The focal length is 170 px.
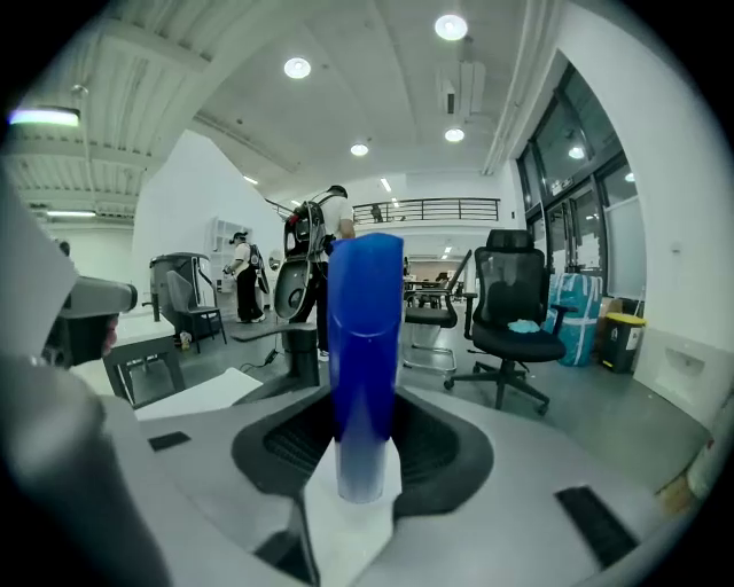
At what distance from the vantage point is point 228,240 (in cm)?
264.1

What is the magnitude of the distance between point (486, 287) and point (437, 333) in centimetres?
137.6

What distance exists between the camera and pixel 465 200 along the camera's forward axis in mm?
4640

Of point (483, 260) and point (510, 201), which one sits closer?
point (483, 260)

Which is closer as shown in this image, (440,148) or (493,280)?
(493,280)

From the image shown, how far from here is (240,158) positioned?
4439 mm

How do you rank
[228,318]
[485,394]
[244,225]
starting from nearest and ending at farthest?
[485,394] → [228,318] → [244,225]

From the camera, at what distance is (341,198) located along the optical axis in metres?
1.254

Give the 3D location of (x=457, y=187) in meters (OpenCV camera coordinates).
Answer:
(2.941, -3.685, 4.682)

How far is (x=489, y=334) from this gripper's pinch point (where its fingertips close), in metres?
0.979

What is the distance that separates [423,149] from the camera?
4238 mm

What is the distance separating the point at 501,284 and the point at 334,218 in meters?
1.298

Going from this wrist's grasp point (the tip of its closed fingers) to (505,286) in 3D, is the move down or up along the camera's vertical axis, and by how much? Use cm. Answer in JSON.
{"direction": "up", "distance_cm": 15.2}

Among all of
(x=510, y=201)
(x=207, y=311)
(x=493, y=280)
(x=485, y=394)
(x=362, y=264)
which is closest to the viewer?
(x=362, y=264)

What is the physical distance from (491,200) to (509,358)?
5.945 m

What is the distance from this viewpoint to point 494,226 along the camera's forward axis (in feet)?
13.816

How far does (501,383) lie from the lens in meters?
0.826

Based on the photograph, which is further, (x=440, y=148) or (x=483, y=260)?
(x=440, y=148)

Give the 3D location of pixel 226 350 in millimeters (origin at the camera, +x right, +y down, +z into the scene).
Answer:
(-1434, 510, 1454)

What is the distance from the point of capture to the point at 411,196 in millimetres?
5290

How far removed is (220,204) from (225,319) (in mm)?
2133

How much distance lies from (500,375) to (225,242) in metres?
4.108

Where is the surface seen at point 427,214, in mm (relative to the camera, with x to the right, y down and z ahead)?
(1907, -2698, 4973)

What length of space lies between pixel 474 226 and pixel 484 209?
0.786m

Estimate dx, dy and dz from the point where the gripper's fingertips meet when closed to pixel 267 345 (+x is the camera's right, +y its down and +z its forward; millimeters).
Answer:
(-1080, 445, 1618)

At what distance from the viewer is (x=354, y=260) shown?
0.068m

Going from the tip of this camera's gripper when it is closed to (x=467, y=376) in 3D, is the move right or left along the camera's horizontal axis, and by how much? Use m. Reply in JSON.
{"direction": "right", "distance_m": 0.642}
